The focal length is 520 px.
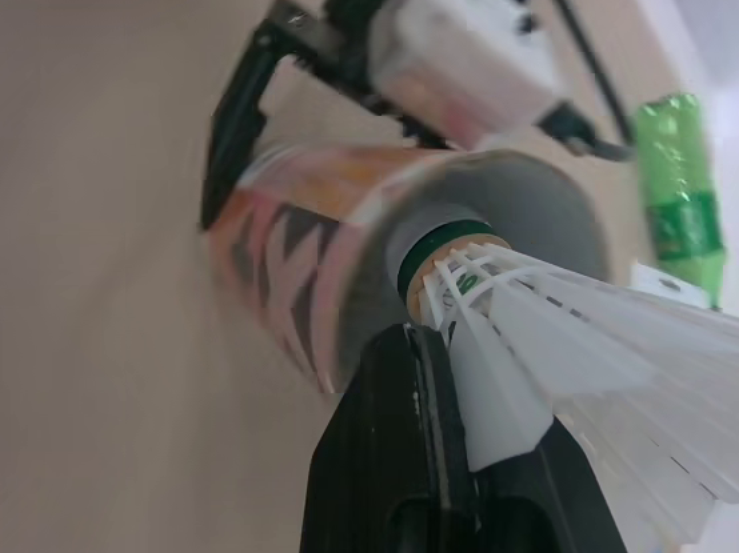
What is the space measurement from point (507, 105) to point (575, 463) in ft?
0.322

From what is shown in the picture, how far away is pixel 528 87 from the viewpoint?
0.129 m

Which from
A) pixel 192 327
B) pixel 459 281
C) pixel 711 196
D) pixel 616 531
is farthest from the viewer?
pixel 711 196

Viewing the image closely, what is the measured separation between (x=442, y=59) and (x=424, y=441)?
94mm

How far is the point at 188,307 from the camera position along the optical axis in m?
0.213

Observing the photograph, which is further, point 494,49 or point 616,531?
point 494,49

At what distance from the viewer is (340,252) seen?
0.109 meters

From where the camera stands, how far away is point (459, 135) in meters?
0.141

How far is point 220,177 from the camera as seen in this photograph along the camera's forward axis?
0.624 ft

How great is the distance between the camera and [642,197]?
541mm

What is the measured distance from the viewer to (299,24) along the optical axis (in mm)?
175

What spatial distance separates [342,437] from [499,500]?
0.83 inches

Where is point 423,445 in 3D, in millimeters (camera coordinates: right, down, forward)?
(6, 20, 60)

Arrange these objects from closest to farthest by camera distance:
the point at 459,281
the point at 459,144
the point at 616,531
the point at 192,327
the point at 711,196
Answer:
the point at 616,531
the point at 459,281
the point at 459,144
the point at 192,327
the point at 711,196

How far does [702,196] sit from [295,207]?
0.512m

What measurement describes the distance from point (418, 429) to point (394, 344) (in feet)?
0.050

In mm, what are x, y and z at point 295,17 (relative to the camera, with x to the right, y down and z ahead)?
(-25, -86, 176)

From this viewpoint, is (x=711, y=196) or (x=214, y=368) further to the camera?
(x=711, y=196)

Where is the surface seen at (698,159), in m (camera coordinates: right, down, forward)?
(0.328, -0.117, 0.510)

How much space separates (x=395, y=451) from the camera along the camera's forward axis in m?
0.060

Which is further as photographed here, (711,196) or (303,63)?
(711,196)

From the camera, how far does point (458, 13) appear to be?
0.381 feet

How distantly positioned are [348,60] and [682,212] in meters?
0.472
